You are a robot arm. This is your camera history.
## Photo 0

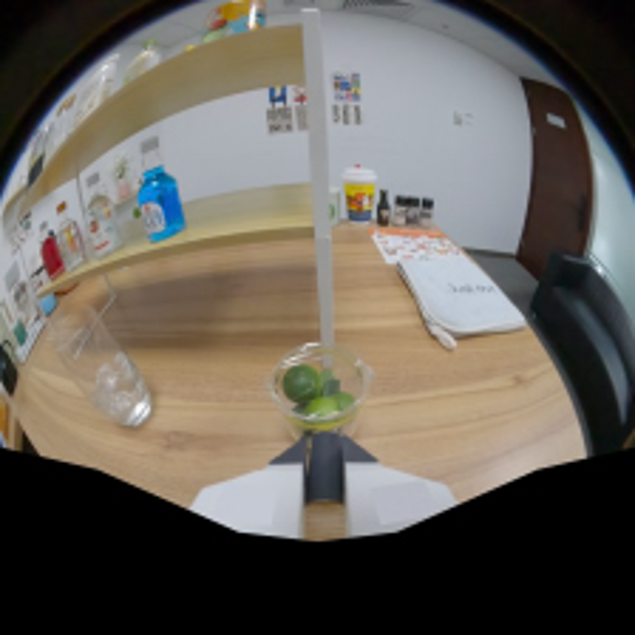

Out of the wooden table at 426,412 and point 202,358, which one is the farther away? point 202,358
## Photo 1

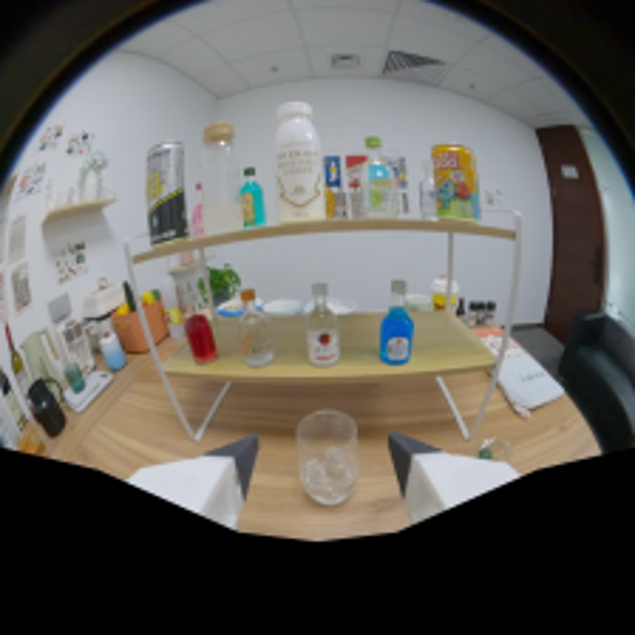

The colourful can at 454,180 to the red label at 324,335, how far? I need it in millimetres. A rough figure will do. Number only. 231
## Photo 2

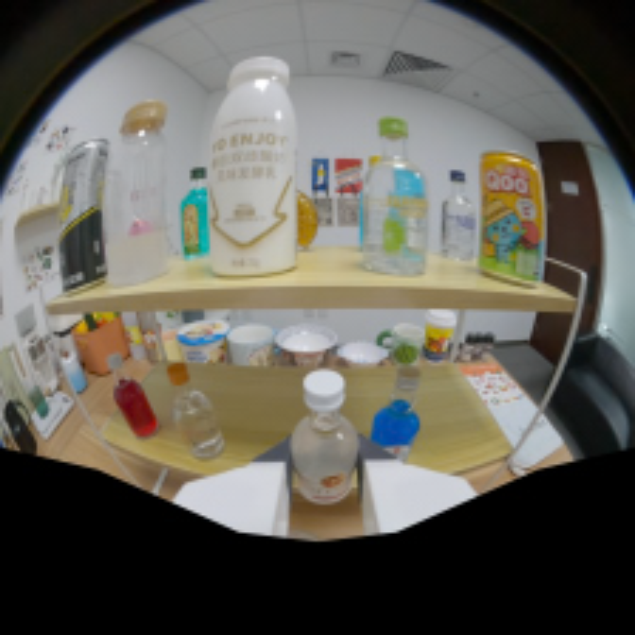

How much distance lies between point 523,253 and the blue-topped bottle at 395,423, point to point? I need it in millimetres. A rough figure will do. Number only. 153
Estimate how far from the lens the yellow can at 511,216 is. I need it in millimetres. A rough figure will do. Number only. 109
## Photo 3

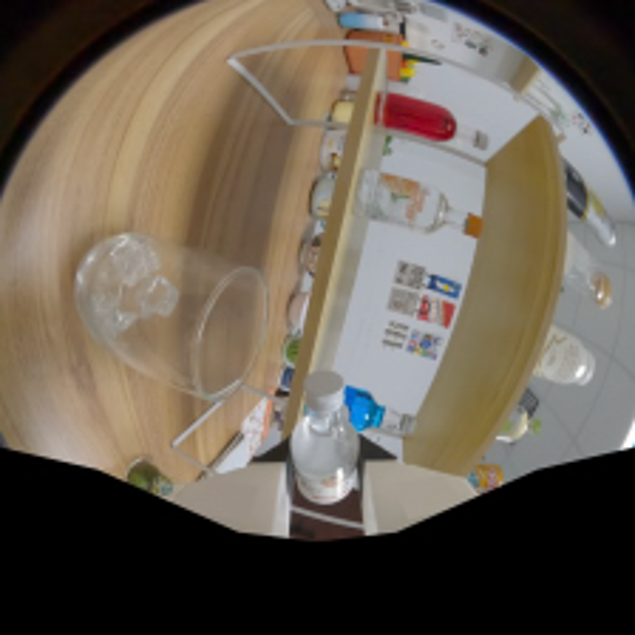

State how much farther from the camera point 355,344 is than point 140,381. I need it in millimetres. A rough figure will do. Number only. 1904
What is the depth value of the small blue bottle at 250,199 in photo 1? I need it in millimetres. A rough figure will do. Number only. 330
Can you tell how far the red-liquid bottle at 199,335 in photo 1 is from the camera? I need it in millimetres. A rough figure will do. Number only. 305
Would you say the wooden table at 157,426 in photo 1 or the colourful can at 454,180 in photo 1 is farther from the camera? wooden table
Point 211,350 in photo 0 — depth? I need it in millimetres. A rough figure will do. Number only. 295
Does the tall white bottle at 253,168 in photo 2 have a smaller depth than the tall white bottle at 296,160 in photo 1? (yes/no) Yes
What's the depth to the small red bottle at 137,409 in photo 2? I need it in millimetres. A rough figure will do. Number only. 188
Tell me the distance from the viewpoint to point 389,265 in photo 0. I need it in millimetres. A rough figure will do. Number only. 438
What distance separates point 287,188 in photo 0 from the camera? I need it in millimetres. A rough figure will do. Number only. 288
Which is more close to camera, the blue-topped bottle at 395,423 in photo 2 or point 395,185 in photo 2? point 395,185 in photo 2
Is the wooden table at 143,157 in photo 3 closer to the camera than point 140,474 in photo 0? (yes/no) Yes
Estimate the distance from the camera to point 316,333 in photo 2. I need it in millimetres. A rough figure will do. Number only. 666
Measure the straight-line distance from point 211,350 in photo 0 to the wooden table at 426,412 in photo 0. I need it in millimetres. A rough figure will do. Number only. 262
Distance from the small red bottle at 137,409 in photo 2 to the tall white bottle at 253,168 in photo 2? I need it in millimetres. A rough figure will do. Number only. 240
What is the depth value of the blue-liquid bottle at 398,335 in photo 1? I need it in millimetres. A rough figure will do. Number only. 273
